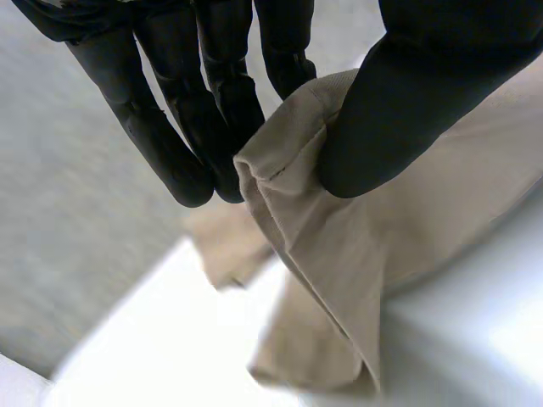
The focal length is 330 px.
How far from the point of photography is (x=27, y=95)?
542 millimetres

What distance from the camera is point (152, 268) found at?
664 mm

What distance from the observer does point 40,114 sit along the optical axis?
0.553m

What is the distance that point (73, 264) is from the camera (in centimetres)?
60.7

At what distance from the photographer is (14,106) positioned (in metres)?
0.537

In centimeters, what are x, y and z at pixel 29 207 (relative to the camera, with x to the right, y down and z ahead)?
(-41.7, 0.2, 56.6)

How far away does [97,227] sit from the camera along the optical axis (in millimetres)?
615

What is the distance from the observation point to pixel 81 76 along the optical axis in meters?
0.569

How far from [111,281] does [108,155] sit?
0.242 m

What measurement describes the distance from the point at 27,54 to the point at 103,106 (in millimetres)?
129

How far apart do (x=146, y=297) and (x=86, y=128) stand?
1.047 feet

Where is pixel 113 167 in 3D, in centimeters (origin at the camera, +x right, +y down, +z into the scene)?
(-29.4, -7.2, 61.2)

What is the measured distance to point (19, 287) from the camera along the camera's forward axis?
0.577m

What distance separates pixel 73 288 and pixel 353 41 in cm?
79.7

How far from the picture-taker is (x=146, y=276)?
2.158ft

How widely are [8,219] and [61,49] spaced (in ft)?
0.981

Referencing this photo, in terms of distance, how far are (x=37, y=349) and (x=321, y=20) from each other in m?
0.875

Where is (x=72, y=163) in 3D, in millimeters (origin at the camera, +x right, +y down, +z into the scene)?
(-353, -76, 584)
